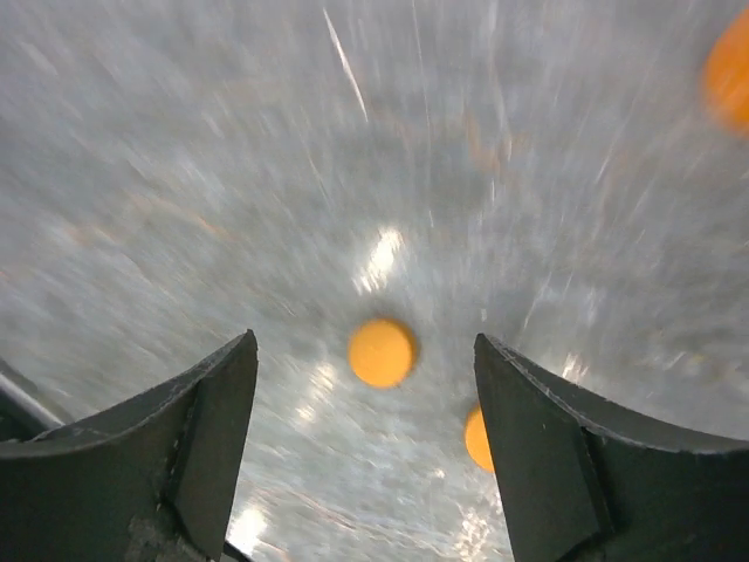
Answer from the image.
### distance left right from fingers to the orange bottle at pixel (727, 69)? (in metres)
0.164m to the right

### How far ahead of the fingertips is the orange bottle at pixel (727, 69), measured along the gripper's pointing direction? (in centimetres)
12.5cm

